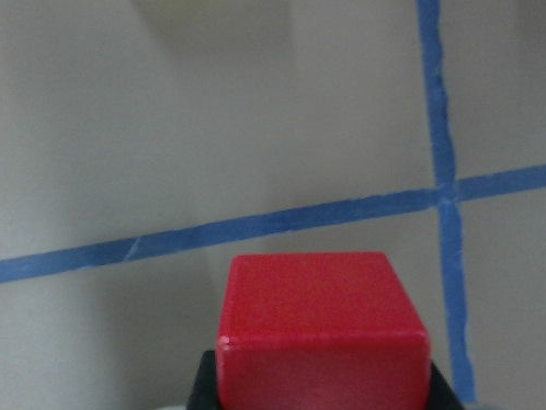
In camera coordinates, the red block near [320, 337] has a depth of 12.4 cm.
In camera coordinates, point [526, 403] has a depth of 24.9 cm.
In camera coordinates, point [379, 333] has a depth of 12.5 cm.
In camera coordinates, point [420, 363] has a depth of 12.5 cm.
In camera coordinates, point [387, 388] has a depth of 12.6 cm.
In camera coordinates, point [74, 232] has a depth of 23.4 cm.
